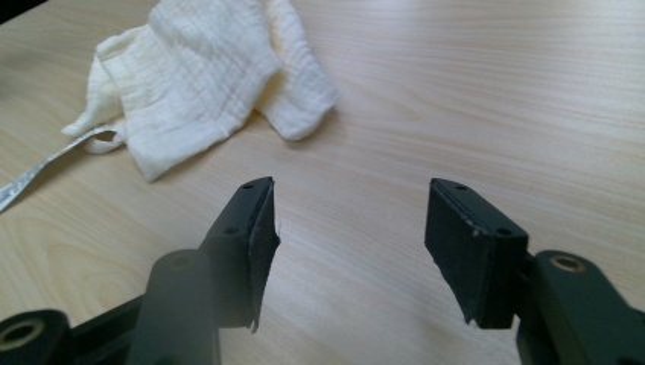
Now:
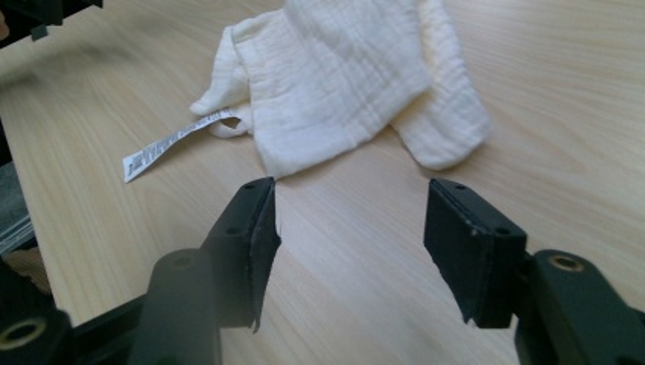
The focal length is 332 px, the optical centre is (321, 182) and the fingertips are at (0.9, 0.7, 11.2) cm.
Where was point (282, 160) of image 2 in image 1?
[154, 159]
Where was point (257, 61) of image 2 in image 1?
[126, 74]
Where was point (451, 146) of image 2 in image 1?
[305, 116]
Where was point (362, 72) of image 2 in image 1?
[223, 67]
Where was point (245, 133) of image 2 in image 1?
[122, 144]
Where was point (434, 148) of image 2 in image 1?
[292, 121]
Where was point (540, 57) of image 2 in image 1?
[384, 35]
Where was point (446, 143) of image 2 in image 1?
[301, 114]
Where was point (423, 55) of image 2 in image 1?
[272, 43]
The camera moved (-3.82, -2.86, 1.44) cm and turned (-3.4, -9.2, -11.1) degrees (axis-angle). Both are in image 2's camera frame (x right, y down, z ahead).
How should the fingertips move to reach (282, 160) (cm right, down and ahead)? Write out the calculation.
Same point in image 1: (154, 159)
Lens distortion: small
With the camera's turn undone = (154, 159) rotated by (3.4, 9.2, 11.1) degrees = (224, 116)
Parallax in x = 224 - 282 = -58 px
Pixels from centre = 224 - 321 = -97 px
Depth = (focal length * move right - pixels from centre * move ahead) / parallax = (332 * (-3.82) - (-97) * 1.44) / (-58) = (-1268.24 - (-139.68)) / (-58) = -1128.56 / (-58) = 19.5 cm
Right of the camera = (x - centre x) * depth / focal length = (282 - 321) * 19.5 / 332 = -2.3 cm
Down from the camera = (y - centre y) * depth / focal length = (160 - 182) * 19.5 / 332 = -1.3 cm
From the fingertips = (right, down, depth) - fingertips = (-2.3, -1.3, 19.5) - (0.9, 0.7, 11.2) = (-3.2, -2.0, 8.3) cm
Is that point where the fingertips would close? no
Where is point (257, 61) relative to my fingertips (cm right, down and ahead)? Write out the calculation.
Same point in image 1: (126, 74)
Lens distortion: small
With the camera's turn undone = (126, 74) rotated by (3.4, 9.2, 11.1) degrees = (212, 31)
Parallax in x = 212 - 257 = -45 px
Pixels from centre = 212 - 321 = -109 px
Depth = (focal length * move right - pixels from centre * move ahead) / parallax = (332 * (-3.82) - (-109) * 1.44) / (-45) = (-1268.24 - (-156.96)) / (-45) = -1111.28 / (-45) = 24.7 cm
Right of the camera = (x - centre x) * depth / focal length = (257 - 321) * 24.7 / 332 = -4.8 cm
Down from the camera = (y - centre y) * depth / focal length = (61 - 182) * 24.7 / 332 = -9.0 cm
From the fingertips = (right, down, depth) - fingertips = (-4.8, -9.0, 24.7) - (0.9, 0.7, 11.2) = (-5.7, -9.7, 13.5) cm
Is that point where the fingertips would close? no
